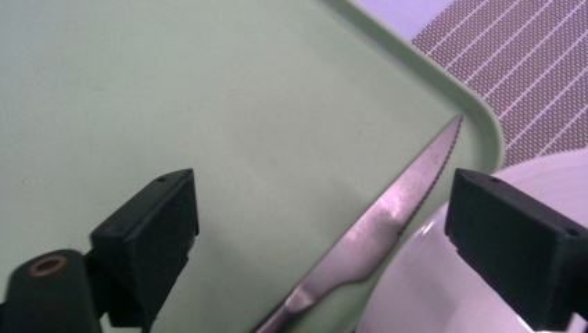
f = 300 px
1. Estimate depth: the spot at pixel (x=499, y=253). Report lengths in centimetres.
7.4 cm
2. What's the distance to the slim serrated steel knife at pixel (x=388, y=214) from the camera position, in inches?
5.8 in
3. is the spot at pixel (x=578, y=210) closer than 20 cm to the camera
Yes
